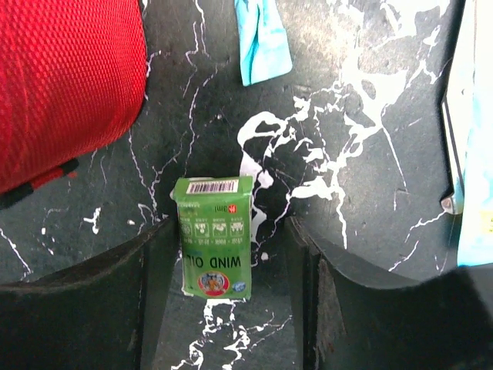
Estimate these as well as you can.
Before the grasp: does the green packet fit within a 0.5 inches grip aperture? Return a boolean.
false
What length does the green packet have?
~2.2 inches
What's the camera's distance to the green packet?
~5.0 inches
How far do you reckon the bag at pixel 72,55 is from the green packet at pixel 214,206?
~2.9 inches
